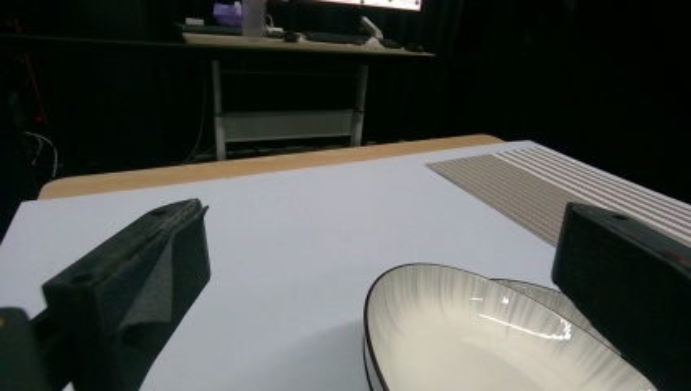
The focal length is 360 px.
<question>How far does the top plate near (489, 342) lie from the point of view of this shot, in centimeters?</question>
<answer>24.5 centimeters</answer>
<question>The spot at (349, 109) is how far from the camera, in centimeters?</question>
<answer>194.4 centimeters</answer>
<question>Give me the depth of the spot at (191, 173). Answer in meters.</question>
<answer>0.474 meters</answer>
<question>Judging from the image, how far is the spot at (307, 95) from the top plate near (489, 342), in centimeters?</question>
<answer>174.8 centimeters</answer>
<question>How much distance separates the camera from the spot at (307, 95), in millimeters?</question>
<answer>1848 millimeters</answer>
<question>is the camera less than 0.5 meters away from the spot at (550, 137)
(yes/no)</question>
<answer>no</answer>
